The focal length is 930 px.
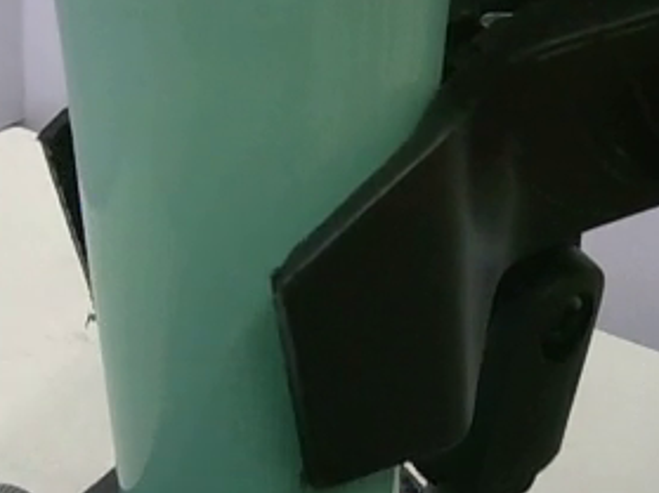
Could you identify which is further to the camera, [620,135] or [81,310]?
[81,310]

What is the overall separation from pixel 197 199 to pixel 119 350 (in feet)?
0.071

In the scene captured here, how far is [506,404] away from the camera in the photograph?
0.135 m

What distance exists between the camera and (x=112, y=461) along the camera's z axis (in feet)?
1.552

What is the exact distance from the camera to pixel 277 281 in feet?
0.293

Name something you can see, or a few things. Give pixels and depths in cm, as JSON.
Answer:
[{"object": "microphone", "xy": [246, 388], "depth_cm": 9.5}]

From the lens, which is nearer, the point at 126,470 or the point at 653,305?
the point at 126,470

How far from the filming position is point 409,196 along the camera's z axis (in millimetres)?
86

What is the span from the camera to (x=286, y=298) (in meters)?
0.088

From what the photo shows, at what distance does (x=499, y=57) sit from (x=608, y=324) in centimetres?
66.1

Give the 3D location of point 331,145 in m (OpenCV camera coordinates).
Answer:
(0.000, -0.009, 0.087)

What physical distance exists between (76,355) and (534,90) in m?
0.484

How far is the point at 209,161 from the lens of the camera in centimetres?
8.7

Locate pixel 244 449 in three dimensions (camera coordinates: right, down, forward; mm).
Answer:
(-9, 22, 97)

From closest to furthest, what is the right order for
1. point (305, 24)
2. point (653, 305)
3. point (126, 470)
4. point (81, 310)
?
point (305, 24)
point (126, 470)
point (81, 310)
point (653, 305)

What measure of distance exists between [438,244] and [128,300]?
3.2 centimetres

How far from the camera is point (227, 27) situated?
83mm

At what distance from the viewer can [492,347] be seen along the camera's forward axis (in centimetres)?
13.2
